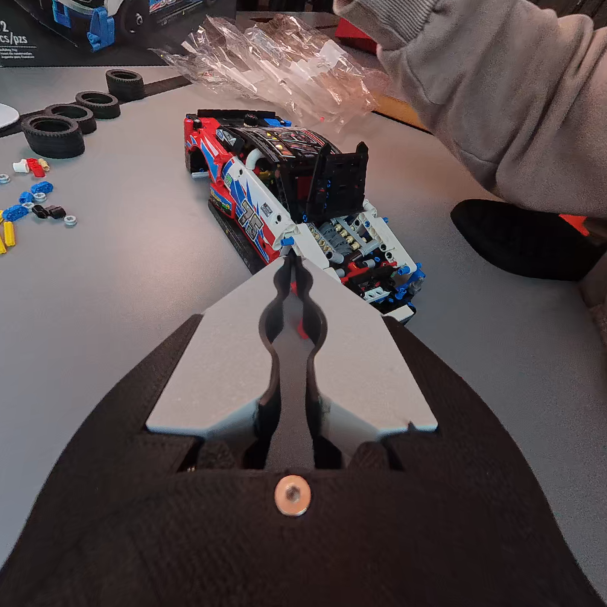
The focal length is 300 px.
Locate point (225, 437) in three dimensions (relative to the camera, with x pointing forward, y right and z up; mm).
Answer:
(66, -17, -28)

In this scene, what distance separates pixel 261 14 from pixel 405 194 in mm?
881

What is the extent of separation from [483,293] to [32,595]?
33.0cm

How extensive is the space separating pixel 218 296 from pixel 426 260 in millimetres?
211

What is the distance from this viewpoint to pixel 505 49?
0.260 meters

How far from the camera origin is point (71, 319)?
17.7 cm

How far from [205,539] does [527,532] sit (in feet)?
0.169

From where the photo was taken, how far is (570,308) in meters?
0.314

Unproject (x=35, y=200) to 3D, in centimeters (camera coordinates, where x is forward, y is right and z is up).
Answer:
(22.7, -21.0, 8.1)

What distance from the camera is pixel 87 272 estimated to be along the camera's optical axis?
0.200 metres

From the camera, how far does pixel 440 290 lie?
0.927 feet

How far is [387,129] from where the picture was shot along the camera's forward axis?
543 mm

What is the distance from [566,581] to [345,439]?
3.9 cm

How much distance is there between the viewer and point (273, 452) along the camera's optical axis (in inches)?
6.34

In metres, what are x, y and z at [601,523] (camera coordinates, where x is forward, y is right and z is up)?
(0.182, 0.167, -0.122)

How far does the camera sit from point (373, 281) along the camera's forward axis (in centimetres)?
22.5

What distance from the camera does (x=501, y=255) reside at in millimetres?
324

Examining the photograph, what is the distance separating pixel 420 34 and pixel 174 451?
0.344 metres
